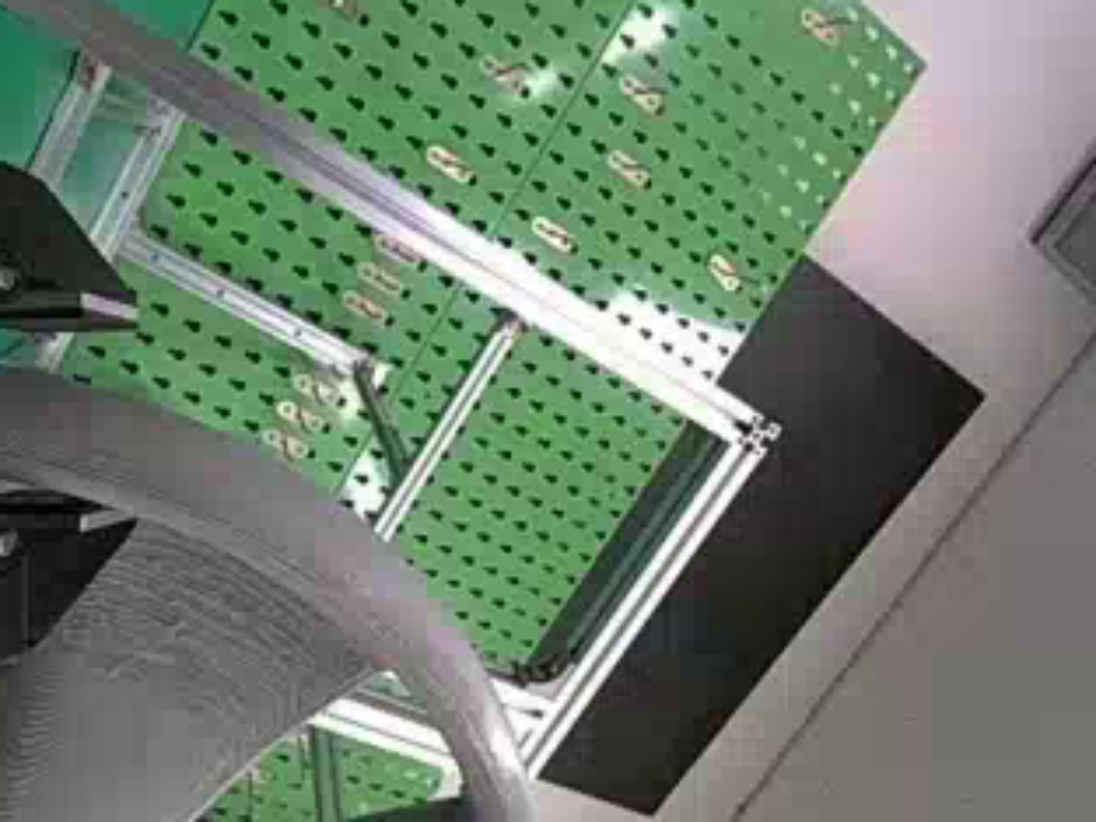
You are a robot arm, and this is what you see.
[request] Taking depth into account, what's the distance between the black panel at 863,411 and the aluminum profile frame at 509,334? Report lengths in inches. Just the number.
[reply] 44.0
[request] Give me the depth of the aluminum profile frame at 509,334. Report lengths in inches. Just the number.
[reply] 29.5
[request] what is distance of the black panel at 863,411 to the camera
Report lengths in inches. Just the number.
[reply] 60.3
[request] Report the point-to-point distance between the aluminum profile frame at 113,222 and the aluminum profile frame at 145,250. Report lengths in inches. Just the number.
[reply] 2.1
